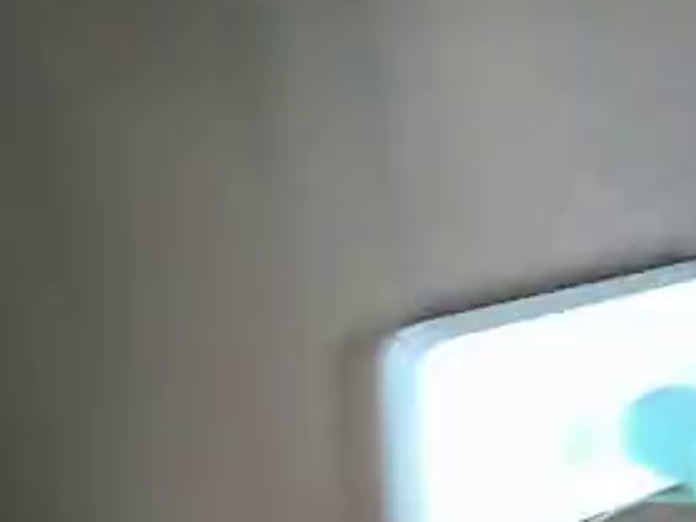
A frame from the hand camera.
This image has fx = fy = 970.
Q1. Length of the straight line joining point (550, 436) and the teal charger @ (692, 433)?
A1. 2.1 inches

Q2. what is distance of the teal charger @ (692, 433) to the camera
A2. 13.8 inches

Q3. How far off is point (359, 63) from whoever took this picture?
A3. 13.0 inches

